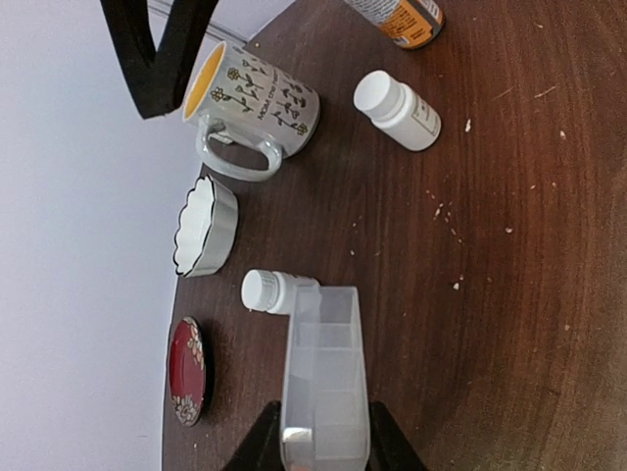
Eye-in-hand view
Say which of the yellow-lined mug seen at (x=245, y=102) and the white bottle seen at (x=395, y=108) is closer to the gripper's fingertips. the white bottle
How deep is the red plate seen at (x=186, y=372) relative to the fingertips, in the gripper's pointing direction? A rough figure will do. 256 mm
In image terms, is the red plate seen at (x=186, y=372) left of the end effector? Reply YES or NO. YES
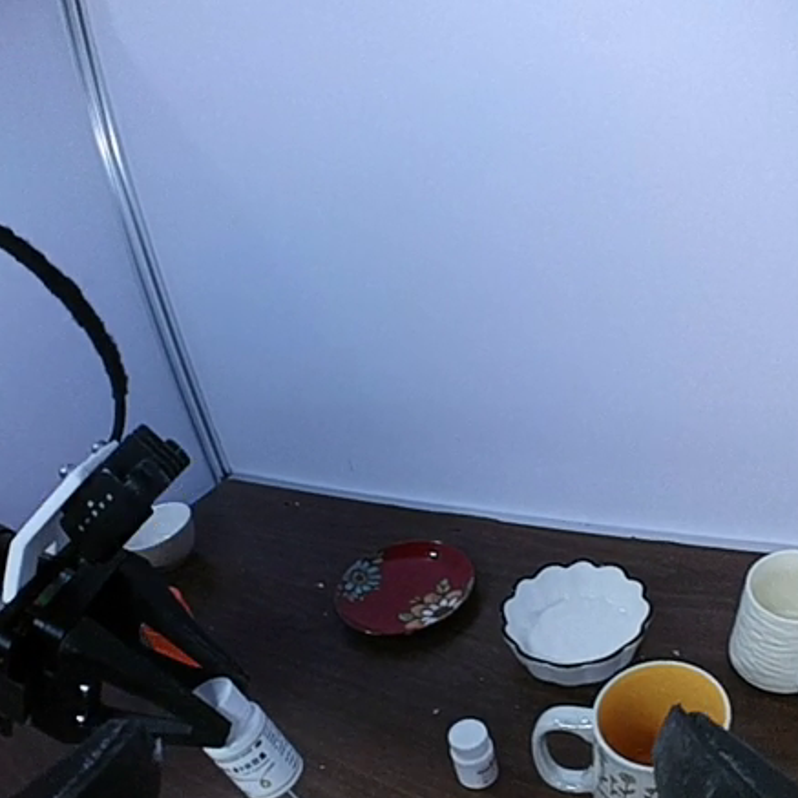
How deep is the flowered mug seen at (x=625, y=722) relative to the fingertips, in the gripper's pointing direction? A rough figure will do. 194 mm
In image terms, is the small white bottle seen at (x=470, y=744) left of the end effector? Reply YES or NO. NO
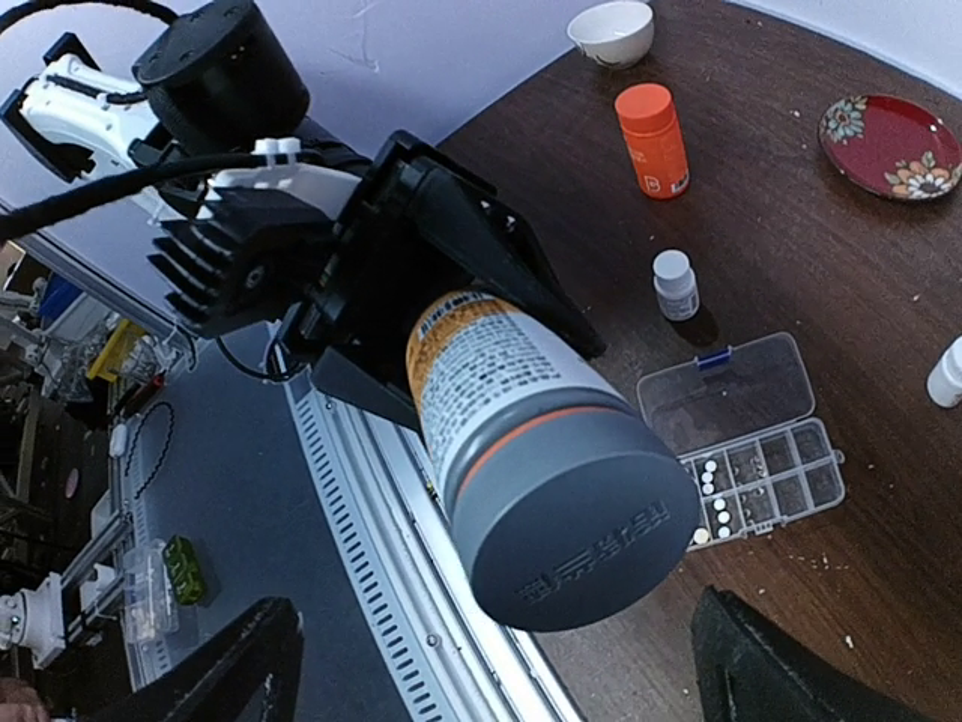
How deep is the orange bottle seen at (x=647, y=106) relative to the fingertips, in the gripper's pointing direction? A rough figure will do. 382 mm
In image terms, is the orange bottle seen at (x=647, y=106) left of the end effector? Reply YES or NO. NO
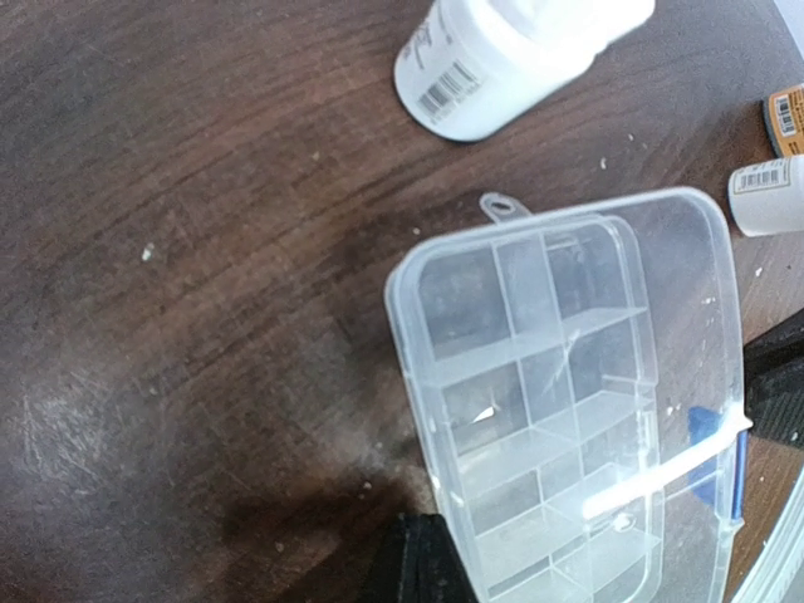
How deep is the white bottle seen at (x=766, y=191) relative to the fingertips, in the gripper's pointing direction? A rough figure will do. 81 mm
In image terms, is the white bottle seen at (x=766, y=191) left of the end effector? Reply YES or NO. NO
